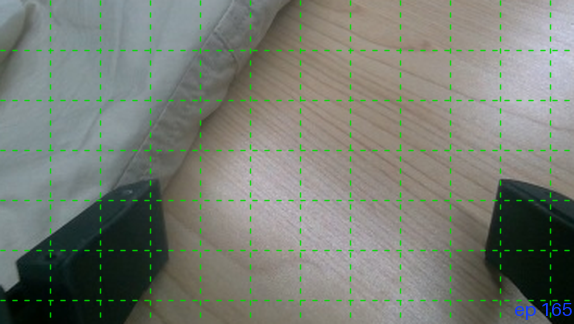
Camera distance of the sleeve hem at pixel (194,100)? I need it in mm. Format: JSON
{"result_mm": 97}
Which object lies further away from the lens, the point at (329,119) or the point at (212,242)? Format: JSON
{"result": "point at (329,119)"}
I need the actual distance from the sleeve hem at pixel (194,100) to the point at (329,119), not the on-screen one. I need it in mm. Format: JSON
{"result_mm": 46}
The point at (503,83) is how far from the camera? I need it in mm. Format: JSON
{"result_mm": 123}
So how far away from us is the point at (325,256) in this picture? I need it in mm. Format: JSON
{"result_mm": 94}
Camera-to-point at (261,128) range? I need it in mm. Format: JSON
{"result_mm": 116}
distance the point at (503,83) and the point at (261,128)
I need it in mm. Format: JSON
{"result_mm": 91}
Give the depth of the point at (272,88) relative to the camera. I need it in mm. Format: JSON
{"result_mm": 124}
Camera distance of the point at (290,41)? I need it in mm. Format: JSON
{"result_mm": 136}
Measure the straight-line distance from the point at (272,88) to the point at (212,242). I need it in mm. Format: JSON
{"result_mm": 59}
